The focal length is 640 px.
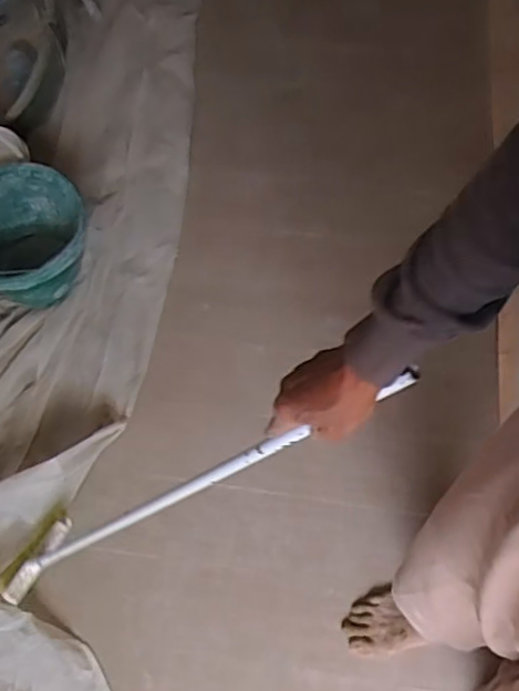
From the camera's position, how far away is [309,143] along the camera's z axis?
1.511 m

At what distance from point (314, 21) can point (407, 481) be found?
1104 millimetres

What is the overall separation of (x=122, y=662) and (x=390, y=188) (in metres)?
1.118

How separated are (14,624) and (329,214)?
3.362 feet

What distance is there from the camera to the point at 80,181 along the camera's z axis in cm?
146.8

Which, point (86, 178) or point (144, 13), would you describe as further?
point (144, 13)

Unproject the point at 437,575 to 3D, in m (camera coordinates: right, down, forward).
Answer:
(0.155, 0.200, 0.551)

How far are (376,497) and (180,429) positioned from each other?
1.273ft

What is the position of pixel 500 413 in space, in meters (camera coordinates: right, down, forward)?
(0.457, 0.130, 1.220)

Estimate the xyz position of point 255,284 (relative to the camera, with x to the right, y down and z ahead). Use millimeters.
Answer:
(-10, -128, 1366)

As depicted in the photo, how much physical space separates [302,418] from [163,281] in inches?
35.12

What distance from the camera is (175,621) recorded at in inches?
42.17

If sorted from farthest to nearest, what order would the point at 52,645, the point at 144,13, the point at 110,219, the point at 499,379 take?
the point at 144,13 → the point at 110,219 → the point at 499,379 → the point at 52,645

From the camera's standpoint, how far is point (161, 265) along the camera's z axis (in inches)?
54.98

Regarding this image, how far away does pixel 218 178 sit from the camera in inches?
58.50

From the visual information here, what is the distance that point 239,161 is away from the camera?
4.947 ft

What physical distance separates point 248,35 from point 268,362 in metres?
0.886

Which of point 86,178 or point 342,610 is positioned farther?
point 86,178

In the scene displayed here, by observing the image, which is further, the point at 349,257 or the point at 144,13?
the point at 144,13

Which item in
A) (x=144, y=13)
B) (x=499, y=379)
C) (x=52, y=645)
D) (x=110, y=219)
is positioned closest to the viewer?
(x=52, y=645)

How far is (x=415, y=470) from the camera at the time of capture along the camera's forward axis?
1220 mm

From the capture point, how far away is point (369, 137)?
5.009 ft

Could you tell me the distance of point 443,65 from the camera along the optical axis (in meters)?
1.610
